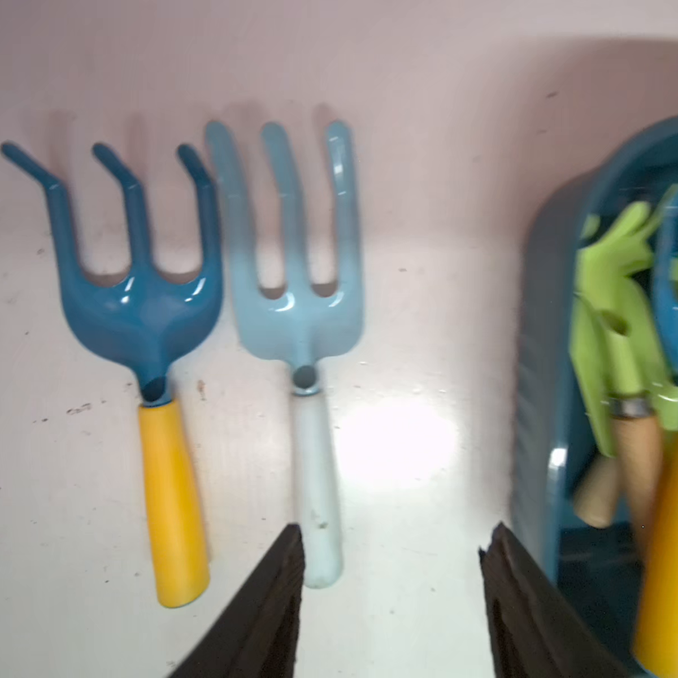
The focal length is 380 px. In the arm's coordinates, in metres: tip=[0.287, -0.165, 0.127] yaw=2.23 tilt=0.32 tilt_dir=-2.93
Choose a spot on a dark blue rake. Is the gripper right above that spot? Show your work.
Dark blue rake: at (143, 317)
Spot straight below the gripper: (363, 393)
Error right in the image ~ -0.103 m
Error up in the image ~ 0.042 m
Image right, in the arm's axes = (cos(yaw), sin(yaw)) = (cos(2.23), sin(2.23)) = (-0.612, 0.790)
Image up, in the arm's axes = (-sin(yaw), cos(yaw)) = (-0.790, -0.612)
Move = error right * image right + error up * image up = -0.103 * (-0.612, 0.790) + 0.042 * (-0.790, -0.612) = (0.030, -0.107) m
Goal = tip + move = (0.287, -0.165) + (0.030, -0.107) = (0.317, -0.272) m
Length of the move = sqrt(0.030**2 + (-0.107)**2) = 0.111 m
Lined up (within 0.02 m)? 0.111 >= 0.02, so no
